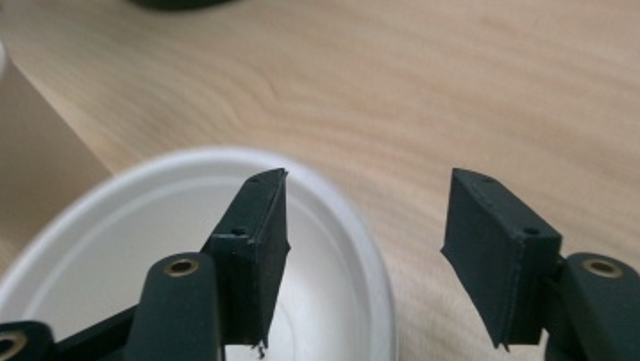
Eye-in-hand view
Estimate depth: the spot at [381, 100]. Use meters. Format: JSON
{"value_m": 0.206}
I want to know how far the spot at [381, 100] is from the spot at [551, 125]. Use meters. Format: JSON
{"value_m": 0.083}
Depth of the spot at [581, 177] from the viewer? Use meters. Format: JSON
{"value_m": 0.160}
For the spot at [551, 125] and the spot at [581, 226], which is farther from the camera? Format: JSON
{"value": "spot at [551, 125]"}
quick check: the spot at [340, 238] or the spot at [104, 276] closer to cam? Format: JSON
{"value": "spot at [340, 238]"}
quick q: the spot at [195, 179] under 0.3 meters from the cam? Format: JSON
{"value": true}
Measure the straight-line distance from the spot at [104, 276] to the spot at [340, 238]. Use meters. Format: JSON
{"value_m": 0.100}
